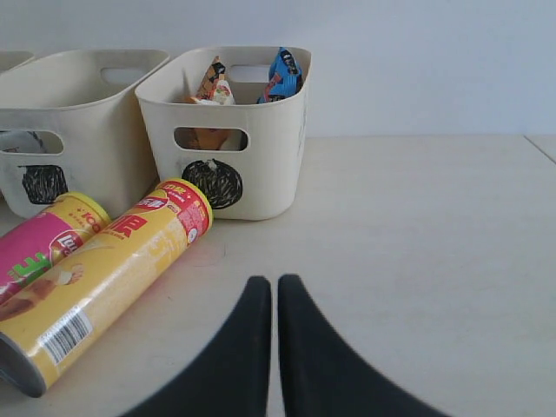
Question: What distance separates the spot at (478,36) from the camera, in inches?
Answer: 23.7 in

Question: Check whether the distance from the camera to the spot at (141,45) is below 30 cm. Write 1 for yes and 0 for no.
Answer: 0

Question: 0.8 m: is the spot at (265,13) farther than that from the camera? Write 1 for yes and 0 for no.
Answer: 0

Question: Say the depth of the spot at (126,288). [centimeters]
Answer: 34.2 cm

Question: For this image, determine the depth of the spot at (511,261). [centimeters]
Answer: 42.5 cm

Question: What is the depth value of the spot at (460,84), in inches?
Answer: 25.2 in

